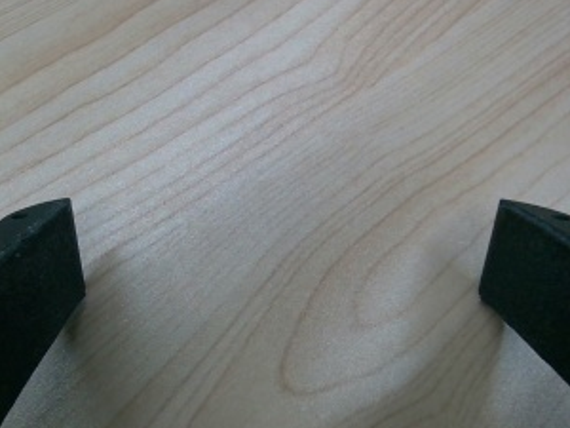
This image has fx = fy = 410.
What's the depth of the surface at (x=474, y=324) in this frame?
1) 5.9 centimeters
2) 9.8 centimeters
2
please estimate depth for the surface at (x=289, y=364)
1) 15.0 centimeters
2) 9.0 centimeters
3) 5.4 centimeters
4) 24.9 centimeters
2
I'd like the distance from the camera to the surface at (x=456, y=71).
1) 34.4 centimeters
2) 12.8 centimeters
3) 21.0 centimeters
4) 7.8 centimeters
2
